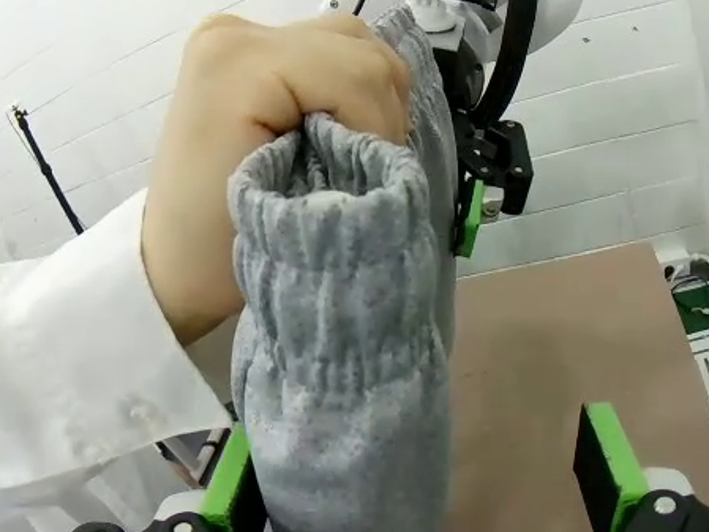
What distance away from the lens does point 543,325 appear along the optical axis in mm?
739

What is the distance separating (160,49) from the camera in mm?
1792

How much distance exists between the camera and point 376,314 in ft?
0.305

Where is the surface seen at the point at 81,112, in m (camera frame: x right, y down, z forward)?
(-1.063, -0.584, 1.987)

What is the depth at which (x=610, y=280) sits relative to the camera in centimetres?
76.6

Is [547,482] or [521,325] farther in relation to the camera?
[521,325]

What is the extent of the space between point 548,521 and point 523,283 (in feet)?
1.348

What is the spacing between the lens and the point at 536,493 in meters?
0.534

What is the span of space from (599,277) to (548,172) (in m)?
1.049

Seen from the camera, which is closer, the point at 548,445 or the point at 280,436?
the point at 280,436

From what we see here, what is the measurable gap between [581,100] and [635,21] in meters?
0.300

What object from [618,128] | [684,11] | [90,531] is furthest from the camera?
[618,128]

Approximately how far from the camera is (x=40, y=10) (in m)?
1.763

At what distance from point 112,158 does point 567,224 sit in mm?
1706

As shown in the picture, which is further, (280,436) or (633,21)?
(633,21)

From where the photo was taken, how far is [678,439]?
20.03 inches

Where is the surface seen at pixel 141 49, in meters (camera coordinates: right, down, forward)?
(-0.749, -0.749, 1.803)

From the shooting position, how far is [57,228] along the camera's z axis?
2.337 m

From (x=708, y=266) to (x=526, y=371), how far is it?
4.554 ft

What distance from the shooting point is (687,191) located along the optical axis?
5.372ft

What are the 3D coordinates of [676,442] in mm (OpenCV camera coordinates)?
(331, 186, 506)

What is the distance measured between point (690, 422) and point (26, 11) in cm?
233.7

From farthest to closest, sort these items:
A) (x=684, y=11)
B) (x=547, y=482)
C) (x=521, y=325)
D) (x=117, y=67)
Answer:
(x=117, y=67)
(x=684, y=11)
(x=521, y=325)
(x=547, y=482)
